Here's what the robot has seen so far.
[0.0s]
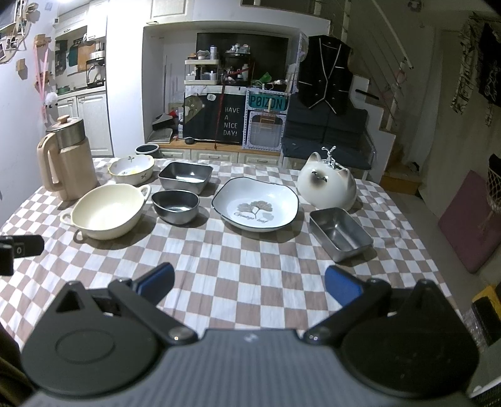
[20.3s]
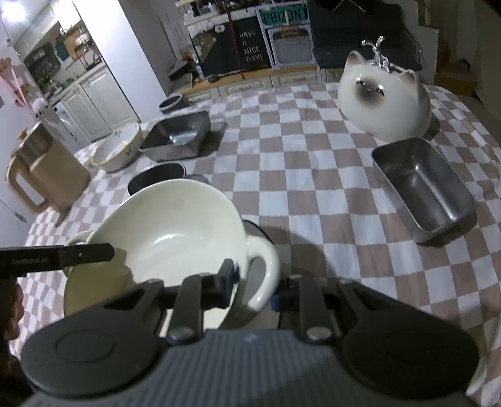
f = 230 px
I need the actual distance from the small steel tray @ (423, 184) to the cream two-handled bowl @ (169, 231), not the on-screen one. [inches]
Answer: 12.6
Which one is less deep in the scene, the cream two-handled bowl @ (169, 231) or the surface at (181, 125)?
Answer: cream two-handled bowl @ (169, 231)
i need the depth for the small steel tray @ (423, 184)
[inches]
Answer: 10.1
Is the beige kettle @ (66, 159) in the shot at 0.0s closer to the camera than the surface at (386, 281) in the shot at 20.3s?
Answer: no
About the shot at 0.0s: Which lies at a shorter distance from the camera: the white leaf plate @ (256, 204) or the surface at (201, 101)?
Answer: white leaf plate @ (256, 204)
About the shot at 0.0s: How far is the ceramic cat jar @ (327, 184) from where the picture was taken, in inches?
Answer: 22.0
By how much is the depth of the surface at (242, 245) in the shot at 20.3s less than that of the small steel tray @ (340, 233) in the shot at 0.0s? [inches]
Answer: 15.3
